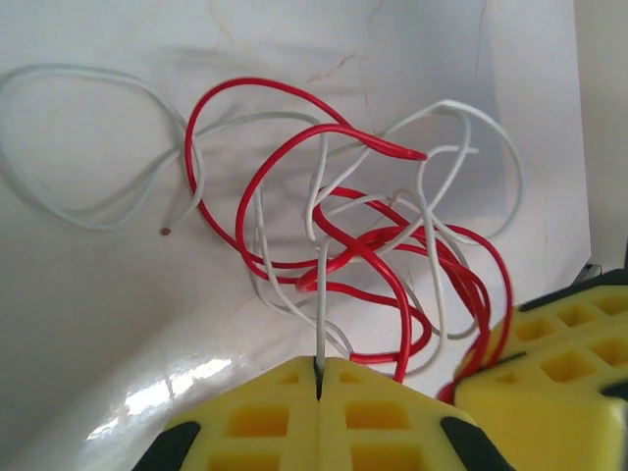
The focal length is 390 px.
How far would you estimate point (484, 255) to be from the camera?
0.266 metres

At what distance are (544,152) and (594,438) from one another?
34.8cm

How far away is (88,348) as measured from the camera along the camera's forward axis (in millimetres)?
96

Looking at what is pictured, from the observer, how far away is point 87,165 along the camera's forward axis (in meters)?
0.096

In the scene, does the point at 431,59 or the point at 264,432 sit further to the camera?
the point at 431,59

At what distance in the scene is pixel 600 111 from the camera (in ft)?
1.704

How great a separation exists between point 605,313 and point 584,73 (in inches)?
22.02

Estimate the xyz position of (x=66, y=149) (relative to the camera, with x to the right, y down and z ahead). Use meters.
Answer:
(-0.060, -0.021, 0.093)

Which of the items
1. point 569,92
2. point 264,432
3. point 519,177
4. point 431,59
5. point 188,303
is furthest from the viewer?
point 569,92

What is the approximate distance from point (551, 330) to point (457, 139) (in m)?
0.157

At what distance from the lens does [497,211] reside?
282 mm

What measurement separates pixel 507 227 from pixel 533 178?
0.087 metres

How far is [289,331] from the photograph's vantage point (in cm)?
14.3

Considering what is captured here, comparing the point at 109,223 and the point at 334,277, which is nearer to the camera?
the point at 109,223

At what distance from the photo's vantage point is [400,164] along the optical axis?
0.194 m

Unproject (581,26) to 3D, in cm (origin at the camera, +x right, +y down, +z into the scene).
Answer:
(35.8, -28.0, 51.2)

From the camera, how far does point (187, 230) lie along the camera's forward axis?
0.115 metres
